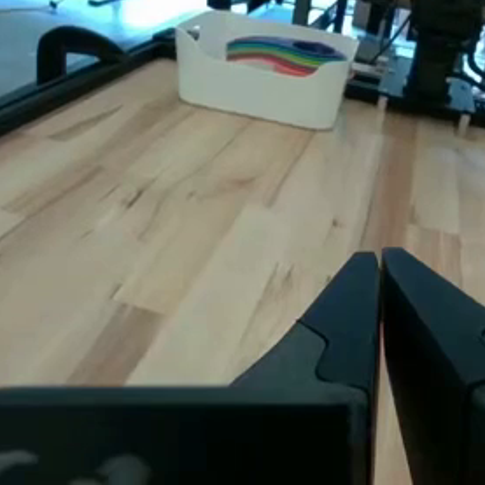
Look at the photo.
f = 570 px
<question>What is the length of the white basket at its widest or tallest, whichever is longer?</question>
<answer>roughly 0.185 m</answer>
